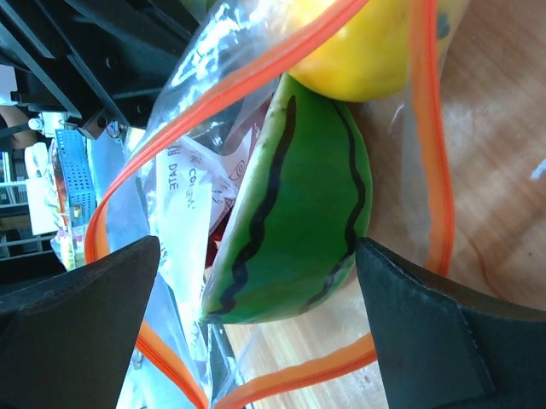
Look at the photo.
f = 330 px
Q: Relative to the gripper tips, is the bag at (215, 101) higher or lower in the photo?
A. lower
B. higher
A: B
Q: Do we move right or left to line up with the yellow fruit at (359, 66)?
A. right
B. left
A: A
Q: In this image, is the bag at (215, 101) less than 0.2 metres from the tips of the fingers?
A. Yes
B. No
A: A
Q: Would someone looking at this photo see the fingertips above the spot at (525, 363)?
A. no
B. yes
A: B
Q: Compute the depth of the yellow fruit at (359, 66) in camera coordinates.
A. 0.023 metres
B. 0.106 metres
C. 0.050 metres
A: B
